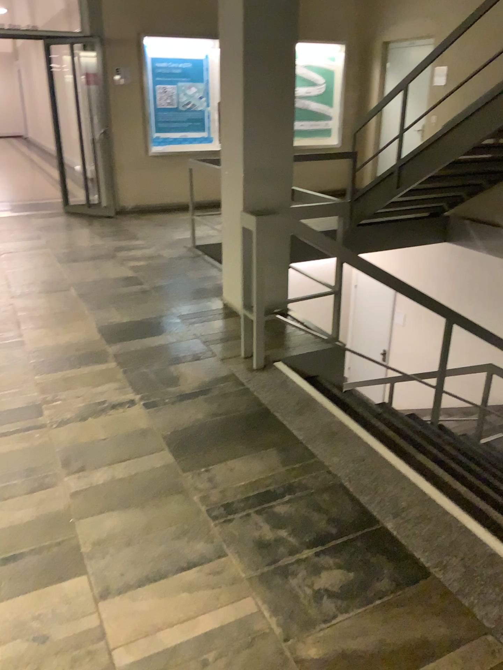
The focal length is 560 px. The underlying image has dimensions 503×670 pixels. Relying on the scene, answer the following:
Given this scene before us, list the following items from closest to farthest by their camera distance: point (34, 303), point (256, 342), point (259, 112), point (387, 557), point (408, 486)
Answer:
1. point (387, 557)
2. point (408, 486)
3. point (256, 342)
4. point (259, 112)
5. point (34, 303)

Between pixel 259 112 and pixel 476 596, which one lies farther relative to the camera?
pixel 259 112

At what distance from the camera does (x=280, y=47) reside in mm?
3395

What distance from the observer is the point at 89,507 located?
2.16 m

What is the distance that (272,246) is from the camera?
3.02m

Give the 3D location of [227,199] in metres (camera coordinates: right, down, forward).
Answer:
(-0.15, -0.87, 3.75)

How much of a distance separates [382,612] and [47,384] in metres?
2.14

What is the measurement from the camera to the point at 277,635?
5.40ft

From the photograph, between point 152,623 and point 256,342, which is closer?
point 152,623

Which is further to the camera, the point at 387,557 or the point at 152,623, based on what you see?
the point at 387,557

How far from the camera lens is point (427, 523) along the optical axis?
210cm

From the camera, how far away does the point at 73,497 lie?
2215mm

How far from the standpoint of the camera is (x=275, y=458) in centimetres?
247

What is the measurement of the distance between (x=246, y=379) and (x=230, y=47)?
2.10 metres

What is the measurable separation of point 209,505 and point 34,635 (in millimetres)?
755

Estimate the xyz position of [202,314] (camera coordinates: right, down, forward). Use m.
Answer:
(-0.36, -0.10, 4.12)

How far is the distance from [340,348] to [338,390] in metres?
0.29

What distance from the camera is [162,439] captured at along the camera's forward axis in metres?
2.61

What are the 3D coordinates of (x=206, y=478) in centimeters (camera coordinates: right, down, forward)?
(-18, 63, 233)

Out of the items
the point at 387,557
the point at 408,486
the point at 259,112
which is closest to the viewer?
the point at 387,557

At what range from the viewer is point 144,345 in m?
3.59

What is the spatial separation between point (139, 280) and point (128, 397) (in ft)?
6.76

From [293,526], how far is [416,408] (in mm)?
2449
